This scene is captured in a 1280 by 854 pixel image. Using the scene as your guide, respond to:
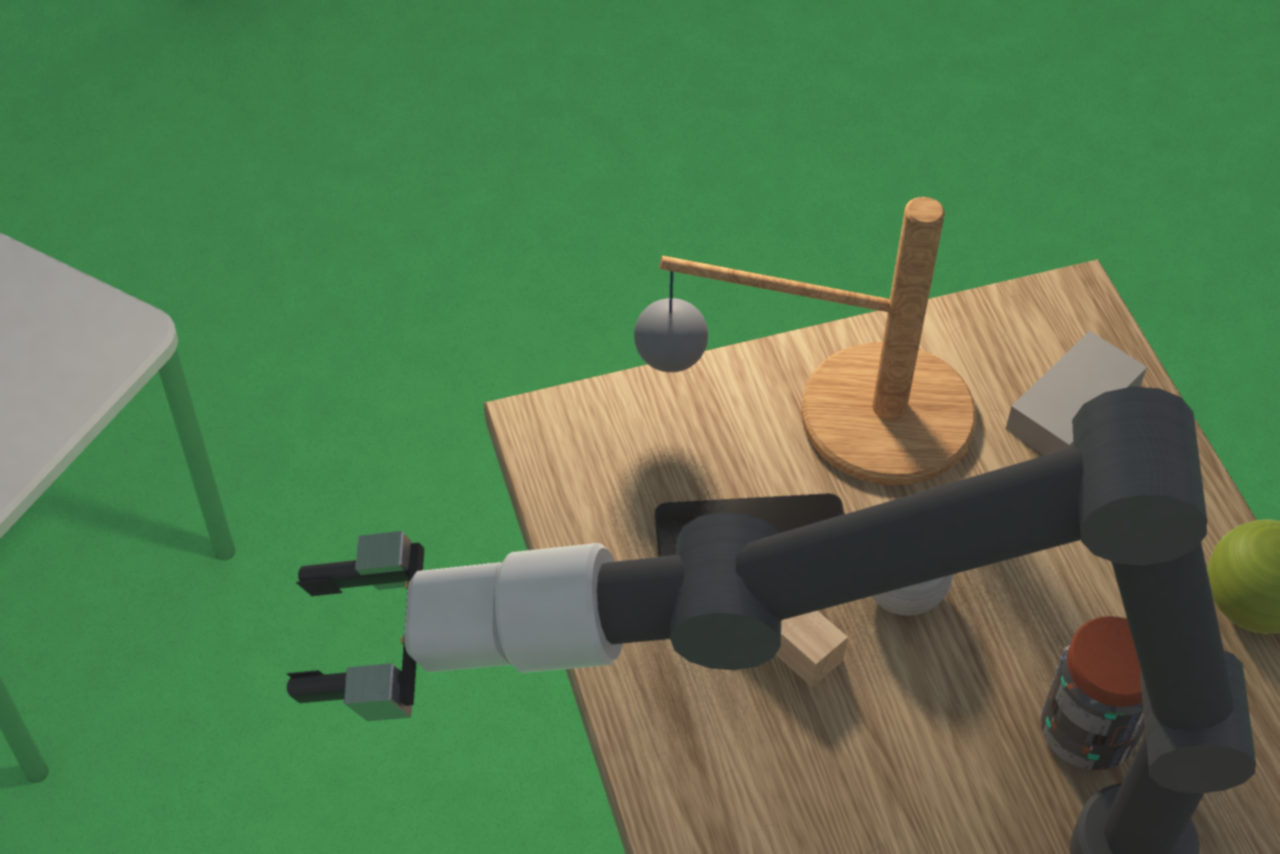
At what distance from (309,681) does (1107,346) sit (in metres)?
0.736

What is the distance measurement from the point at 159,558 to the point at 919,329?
1.444 metres

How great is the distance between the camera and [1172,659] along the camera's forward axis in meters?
1.041

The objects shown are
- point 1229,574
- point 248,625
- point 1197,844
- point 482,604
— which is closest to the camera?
point 482,604

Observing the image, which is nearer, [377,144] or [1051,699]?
[1051,699]

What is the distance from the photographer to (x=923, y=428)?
58.78 inches

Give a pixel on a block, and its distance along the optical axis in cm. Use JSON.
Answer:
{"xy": [1069, 391], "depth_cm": 149.6}

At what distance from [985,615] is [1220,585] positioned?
0.168 meters

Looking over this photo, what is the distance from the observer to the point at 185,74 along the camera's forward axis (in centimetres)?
313.1

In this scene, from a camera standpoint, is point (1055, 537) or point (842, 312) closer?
point (1055, 537)

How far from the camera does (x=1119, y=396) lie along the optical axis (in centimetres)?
94.6

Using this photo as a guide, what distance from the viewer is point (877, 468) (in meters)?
1.469

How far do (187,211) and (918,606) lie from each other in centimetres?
187.2

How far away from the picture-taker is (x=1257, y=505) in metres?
2.620

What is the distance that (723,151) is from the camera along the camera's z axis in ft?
9.946

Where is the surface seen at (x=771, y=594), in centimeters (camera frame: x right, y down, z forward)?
(7.1, 9.1, 103.1)

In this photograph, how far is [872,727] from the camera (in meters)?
1.348

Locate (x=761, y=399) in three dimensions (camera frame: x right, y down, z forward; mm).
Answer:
(98, -22, 1527)
